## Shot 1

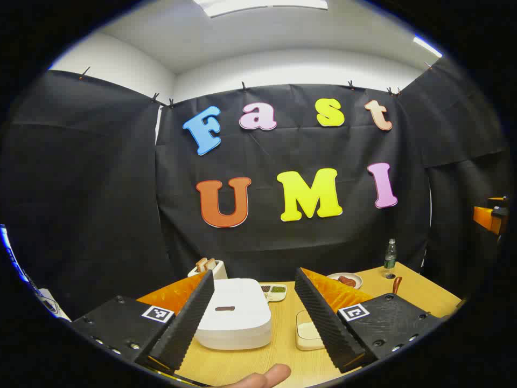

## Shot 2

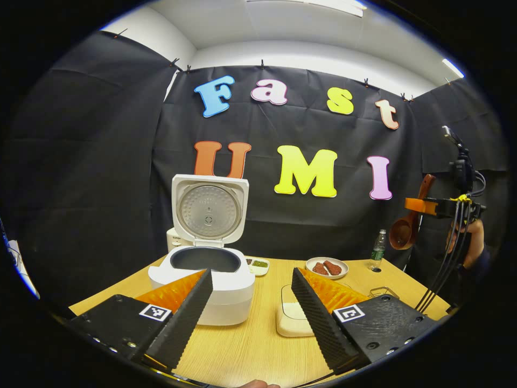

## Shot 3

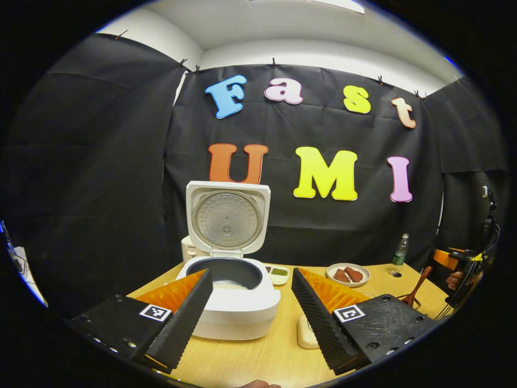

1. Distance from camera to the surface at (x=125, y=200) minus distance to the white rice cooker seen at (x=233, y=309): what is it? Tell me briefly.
About 17.6 in further away.
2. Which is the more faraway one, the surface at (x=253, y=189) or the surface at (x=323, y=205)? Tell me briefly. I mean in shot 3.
It's the surface at (x=323, y=205).
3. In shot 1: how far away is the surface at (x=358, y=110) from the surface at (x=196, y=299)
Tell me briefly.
Roughly 52.9 in.
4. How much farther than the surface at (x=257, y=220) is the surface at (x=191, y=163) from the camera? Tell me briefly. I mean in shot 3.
Looks like 18.3 in.
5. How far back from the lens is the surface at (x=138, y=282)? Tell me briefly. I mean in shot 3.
The camera is 25.9 in from the surface at (x=138, y=282).
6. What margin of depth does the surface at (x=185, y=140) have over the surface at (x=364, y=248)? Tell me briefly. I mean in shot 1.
Depth difference is 9.3 in.
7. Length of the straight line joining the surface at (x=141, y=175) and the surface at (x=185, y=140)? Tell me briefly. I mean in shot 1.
I'd say 16.0 in.
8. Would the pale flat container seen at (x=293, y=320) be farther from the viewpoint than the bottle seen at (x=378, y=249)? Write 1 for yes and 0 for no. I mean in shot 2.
0
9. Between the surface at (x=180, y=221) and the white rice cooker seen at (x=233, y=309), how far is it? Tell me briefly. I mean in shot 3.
Around 31.9 in, point to point.
